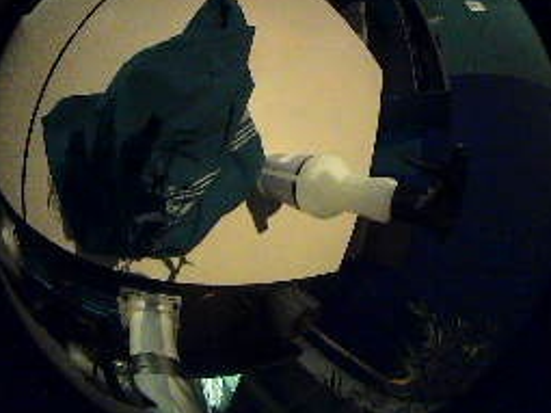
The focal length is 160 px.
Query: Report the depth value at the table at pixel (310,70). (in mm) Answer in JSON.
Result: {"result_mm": 278}
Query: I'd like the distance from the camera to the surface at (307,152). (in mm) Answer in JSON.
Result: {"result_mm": 331}
